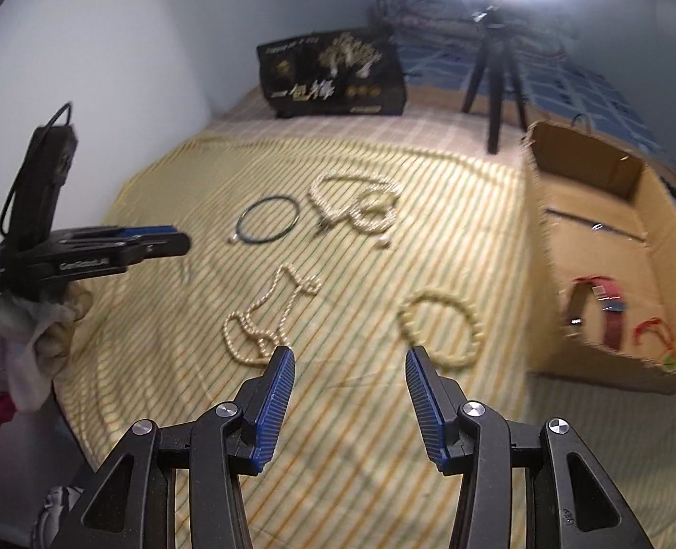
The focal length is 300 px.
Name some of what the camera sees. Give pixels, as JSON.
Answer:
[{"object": "cardboard box", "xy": [611, 227]}, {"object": "thin necklace", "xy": [272, 316]}, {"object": "bracelet", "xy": [440, 328]}, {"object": "red cord", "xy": [653, 326]}, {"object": "red watch strap", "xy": [606, 302]}]

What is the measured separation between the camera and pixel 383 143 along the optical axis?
13.85 inches

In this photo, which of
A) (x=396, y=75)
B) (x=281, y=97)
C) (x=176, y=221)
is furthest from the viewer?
(x=281, y=97)

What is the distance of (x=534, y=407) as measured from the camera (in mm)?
144

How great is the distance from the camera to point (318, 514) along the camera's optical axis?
0.134 metres

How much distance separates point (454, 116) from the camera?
0.384 meters

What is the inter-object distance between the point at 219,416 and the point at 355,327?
142 millimetres

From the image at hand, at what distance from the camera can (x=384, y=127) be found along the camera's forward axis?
384 millimetres

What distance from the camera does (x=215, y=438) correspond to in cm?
6.3

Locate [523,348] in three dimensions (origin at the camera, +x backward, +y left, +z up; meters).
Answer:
(-0.169, -0.126, -0.051)

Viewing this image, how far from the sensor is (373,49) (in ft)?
1.108

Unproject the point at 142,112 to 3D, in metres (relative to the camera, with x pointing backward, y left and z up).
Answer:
(-0.399, 0.365, 0.300)

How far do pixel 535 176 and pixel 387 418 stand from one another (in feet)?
0.663

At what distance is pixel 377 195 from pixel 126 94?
48.9 cm

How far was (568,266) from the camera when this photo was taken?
0.633 feet

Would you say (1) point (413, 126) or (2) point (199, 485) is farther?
(1) point (413, 126)

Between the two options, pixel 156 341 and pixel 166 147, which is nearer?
pixel 156 341

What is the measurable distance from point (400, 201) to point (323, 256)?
96 millimetres
